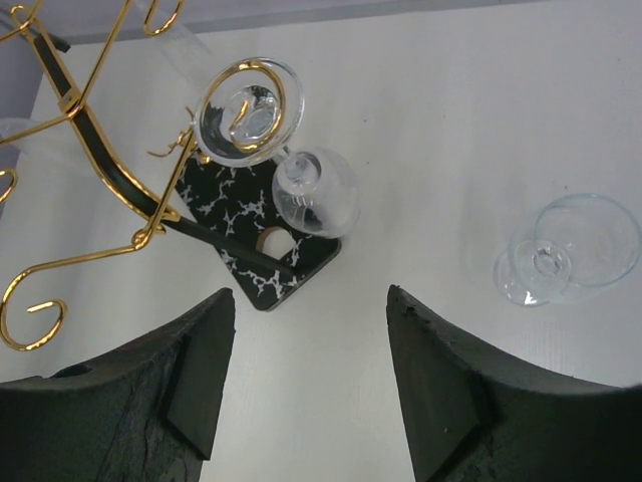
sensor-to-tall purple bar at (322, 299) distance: not in the image
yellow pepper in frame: no
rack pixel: (90, 122)
